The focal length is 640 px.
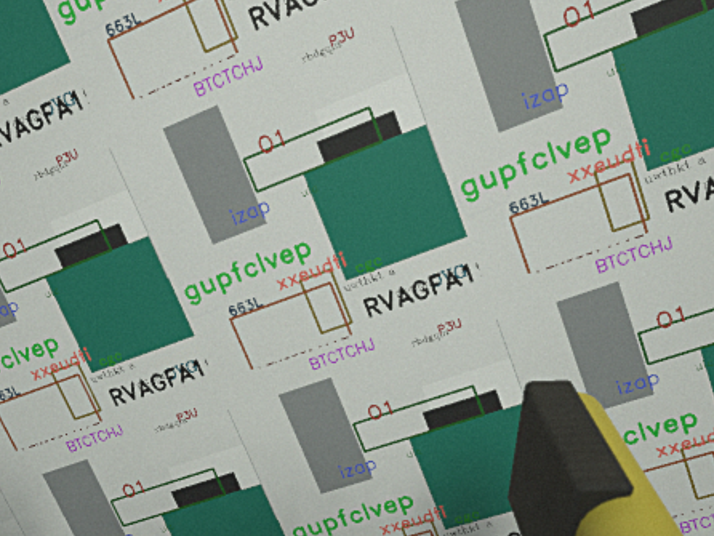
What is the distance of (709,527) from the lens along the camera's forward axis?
0.147m

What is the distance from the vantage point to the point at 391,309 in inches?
5.47

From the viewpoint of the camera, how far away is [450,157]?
0.431 feet

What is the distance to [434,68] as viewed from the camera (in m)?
0.128

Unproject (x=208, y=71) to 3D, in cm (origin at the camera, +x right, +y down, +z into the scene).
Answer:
(-3.0, -4.0, 13.0)

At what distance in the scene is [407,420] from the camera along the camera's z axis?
145mm

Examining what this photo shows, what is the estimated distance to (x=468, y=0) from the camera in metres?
0.125

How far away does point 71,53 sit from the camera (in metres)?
0.130

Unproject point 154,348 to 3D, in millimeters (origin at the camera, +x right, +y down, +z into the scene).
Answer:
(-46, 18, 143)

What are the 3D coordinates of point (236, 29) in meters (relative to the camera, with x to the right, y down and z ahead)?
(-0.024, -0.048, 0.128)

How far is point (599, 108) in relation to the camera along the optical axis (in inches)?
5.05

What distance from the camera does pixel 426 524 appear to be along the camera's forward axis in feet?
0.492

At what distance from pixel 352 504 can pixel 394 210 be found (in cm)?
7.0
